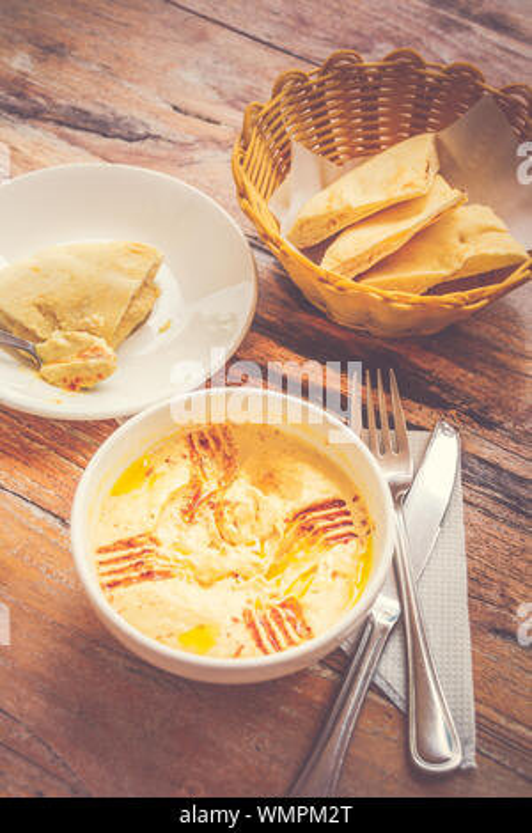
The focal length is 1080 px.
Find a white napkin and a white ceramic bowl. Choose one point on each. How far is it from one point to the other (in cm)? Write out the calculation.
White napkin: at (442, 622), depth ≈ 52.6 cm
White ceramic bowl: at (164, 428), depth ≈ 52.2 cm
Offset in the image plane ≈ 16.5 cm
Depth offset = 52.6 - 52.2 = 0.4 cm
Straight-line distance = √(offset in the image plane² + depth offset²) = √(16.5² + 0.4²) = 16.5 cm
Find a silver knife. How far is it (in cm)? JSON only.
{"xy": [382, 615], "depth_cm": 51.8}
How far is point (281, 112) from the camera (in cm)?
66.6
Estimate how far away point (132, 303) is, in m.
0.630
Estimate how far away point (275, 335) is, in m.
0.639
